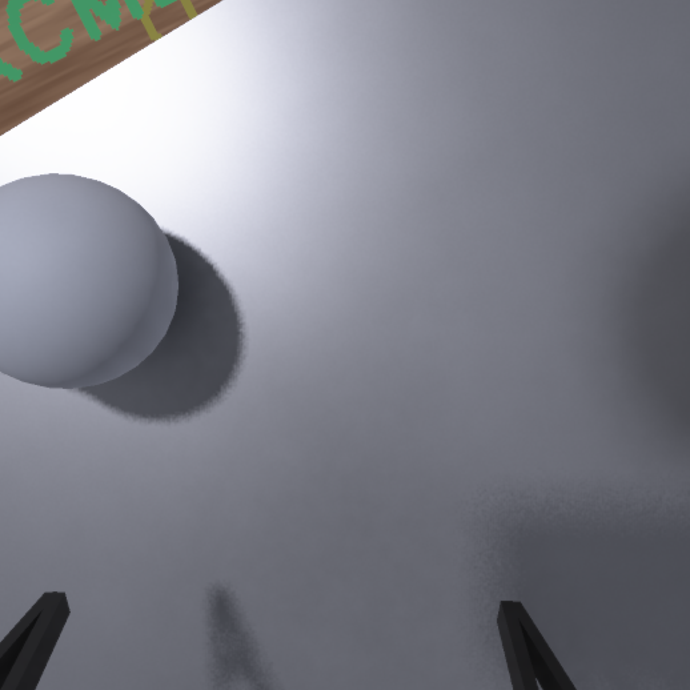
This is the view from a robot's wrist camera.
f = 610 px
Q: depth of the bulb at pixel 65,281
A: 11.6 cm
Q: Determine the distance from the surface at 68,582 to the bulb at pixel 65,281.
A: 9.5 cm
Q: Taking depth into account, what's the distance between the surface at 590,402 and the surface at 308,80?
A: 11.6 cm
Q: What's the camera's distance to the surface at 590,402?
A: 17.2 cm
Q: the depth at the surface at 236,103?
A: 15.9 cm
